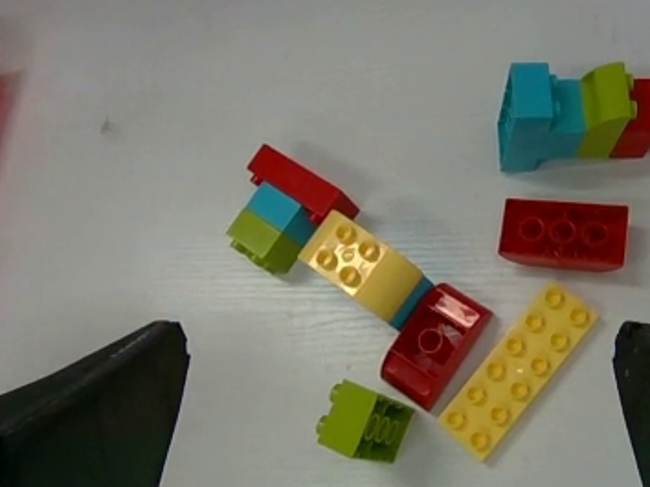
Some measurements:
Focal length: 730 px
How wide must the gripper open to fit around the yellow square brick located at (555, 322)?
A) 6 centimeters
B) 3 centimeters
B
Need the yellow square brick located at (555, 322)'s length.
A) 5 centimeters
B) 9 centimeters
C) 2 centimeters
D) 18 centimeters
B
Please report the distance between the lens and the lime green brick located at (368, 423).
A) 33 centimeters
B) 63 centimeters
A
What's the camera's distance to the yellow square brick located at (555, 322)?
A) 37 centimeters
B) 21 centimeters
A
